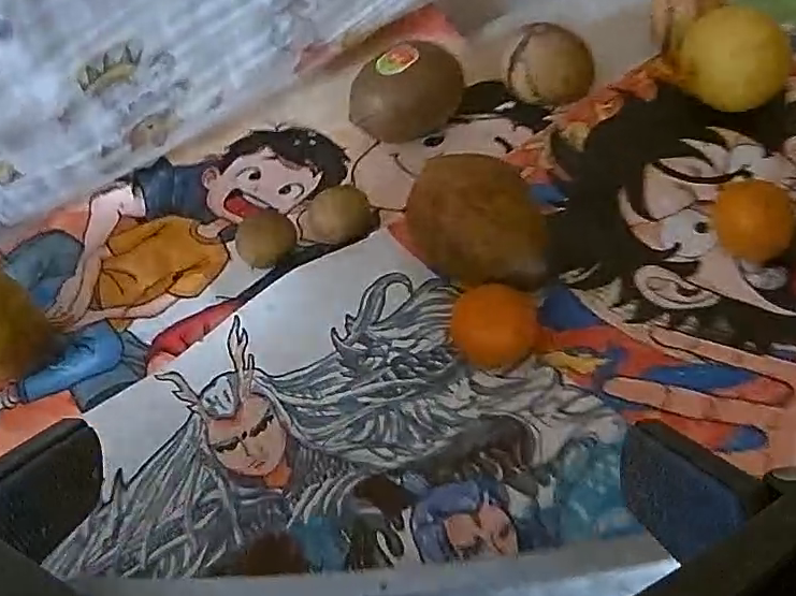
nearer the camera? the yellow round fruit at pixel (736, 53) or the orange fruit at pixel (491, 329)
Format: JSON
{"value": "orange fruit"}
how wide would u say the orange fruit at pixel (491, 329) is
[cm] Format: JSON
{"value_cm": 3.4}
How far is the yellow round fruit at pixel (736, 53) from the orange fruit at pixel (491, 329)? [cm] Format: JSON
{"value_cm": 19.8}
